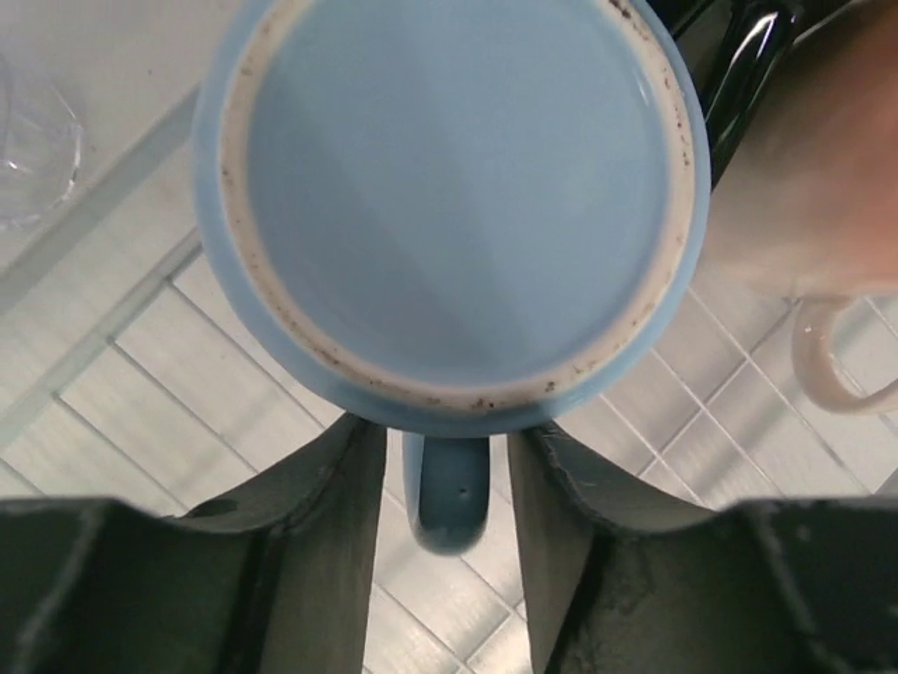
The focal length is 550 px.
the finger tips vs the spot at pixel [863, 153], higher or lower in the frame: lower
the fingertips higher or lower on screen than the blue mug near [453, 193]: lower
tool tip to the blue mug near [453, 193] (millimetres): 68
